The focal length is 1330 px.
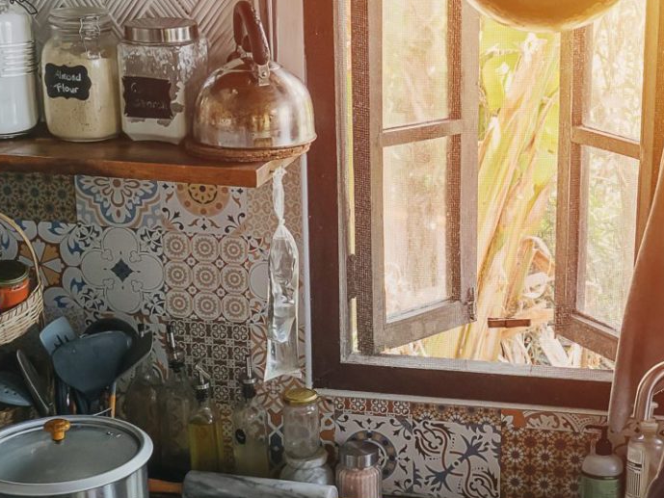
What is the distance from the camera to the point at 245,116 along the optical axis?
1.98 metres

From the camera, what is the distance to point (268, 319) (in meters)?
2.28

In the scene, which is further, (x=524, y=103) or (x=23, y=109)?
(x=524, y=103)

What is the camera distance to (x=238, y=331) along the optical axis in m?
2.32

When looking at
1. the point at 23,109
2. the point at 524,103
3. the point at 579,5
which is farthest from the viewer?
the point at 524,103

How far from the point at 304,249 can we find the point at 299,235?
0.08ft

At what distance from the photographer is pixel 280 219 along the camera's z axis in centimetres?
226

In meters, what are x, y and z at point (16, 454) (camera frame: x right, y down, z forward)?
(-0.47, 0.31, 2.05)

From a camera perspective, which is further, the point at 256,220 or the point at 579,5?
the point at 256,220

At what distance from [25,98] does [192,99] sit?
0.26 m

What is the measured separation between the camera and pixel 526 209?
365 cm

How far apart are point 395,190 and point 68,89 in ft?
1.90

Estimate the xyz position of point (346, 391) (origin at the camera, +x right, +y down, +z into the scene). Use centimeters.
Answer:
(3, 25, 232)

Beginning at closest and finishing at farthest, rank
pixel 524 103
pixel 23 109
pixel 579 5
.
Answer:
pixel 579 5
pixel 23 109
pixel 524 103

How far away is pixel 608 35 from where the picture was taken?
8.11 ft

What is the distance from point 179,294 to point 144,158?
374mm

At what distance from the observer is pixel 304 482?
7.37 feet

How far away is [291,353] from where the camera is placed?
7.35ft

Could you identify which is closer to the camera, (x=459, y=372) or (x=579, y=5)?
(x=579, y=5)

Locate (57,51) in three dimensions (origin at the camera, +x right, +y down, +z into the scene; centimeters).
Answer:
(-41, -30, 211)

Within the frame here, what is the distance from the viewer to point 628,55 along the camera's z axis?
2.48 metres

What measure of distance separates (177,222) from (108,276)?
0.55 feet

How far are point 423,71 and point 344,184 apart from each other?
10.6 inches
